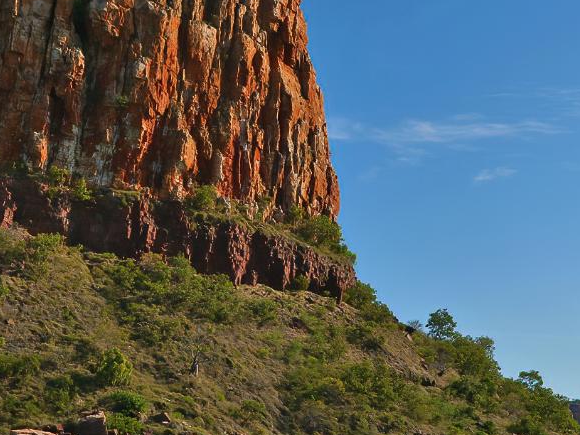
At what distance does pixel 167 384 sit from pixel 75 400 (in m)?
8.36

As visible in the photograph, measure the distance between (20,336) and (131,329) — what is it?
359 inches

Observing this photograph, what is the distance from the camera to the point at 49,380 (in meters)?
63.1

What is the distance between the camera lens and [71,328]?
70.7 metres

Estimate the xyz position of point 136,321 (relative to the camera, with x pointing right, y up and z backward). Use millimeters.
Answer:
(-11728, -7961, -74859)

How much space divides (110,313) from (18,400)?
15976 mm

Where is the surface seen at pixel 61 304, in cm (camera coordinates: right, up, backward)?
(-1703, -650, -7298)

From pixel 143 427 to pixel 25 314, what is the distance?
52.2 ft

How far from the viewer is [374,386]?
7930 cm

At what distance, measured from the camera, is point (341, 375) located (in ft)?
258

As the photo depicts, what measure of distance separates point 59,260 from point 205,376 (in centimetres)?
1661

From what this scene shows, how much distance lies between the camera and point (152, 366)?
70075 millimetres

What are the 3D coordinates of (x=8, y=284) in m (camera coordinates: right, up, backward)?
(-20.77, -4.96, -72.21)

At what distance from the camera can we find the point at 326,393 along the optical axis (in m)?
75.0

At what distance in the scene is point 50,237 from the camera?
7936 centimetres

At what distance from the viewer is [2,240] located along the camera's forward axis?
76.6 meters

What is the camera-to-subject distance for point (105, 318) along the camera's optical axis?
7338cm

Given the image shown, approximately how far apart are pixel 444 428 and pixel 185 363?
2203 centimetres
